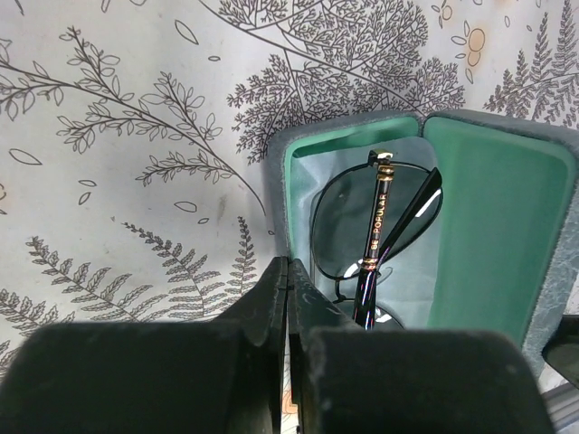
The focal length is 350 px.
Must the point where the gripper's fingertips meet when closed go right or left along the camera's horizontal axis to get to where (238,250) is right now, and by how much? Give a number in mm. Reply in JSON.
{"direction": "left", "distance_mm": 21}

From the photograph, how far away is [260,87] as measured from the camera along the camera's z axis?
5.07 inches

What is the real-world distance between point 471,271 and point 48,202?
16.7 centimetres

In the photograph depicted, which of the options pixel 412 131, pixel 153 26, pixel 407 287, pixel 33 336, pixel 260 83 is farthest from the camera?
pixel 407 287

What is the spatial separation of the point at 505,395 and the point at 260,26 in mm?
126

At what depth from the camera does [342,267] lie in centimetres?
16.4

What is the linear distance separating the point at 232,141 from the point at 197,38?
3.6 cm

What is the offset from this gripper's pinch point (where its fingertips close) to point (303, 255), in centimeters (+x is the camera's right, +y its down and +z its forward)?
(0.7, -0.4, 0.4)

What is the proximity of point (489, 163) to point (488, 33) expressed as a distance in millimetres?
79

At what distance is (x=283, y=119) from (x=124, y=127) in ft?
0.19

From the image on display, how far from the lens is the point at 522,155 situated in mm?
119

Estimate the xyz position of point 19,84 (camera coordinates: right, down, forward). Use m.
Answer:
(-0.076, -0.038, 0.098)

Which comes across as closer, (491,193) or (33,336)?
(33,336)

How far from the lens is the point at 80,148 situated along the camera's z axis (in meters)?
0.11

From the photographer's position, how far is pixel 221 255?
149 mm

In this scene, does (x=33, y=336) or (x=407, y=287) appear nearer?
(x=33, y=336)

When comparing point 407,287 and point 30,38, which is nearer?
point 30,38

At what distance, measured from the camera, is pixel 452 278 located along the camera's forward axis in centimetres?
16.9

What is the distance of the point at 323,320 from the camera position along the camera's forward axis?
8.3 centimetres

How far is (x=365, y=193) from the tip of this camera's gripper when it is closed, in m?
0.05

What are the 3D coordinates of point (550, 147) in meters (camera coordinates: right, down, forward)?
(0.080, -0.022, 0.108)

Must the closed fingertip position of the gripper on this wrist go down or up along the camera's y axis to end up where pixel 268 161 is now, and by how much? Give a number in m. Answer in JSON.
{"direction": "up", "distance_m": 0.043}

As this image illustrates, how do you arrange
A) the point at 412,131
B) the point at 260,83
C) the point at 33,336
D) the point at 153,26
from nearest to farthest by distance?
the point at 33,336 < the point at 153,26 < the point at 260,83 < the point at 412,131

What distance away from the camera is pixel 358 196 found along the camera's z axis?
15.1cm

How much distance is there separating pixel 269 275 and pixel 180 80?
0.07m

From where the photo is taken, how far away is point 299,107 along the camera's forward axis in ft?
0.46

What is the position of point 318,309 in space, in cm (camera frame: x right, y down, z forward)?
(0.7, 2.3, 9.0)
